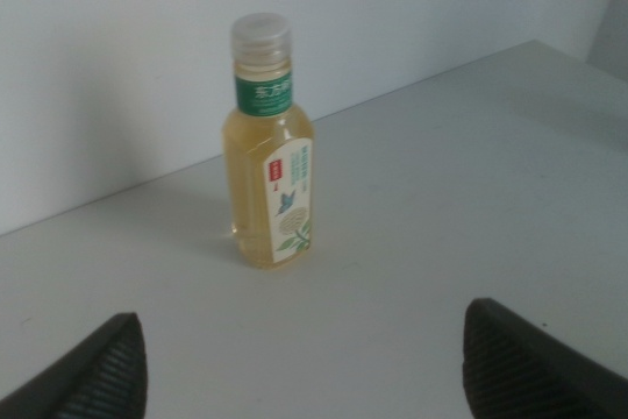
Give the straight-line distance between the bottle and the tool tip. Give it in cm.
26.7 centimetres.

